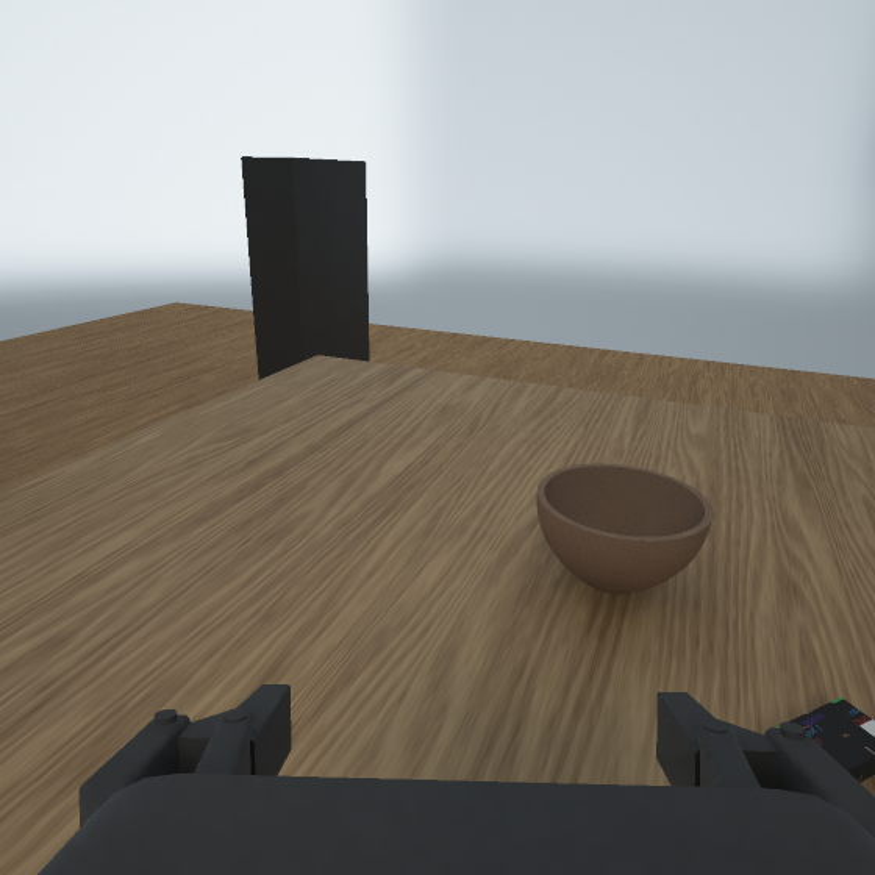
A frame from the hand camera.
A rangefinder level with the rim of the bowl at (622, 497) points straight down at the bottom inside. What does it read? 6 centimeters
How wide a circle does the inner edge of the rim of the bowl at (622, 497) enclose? 11 centimeters
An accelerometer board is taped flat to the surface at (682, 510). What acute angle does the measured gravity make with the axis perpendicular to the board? 78 deg
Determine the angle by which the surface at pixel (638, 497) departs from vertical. 17 deg
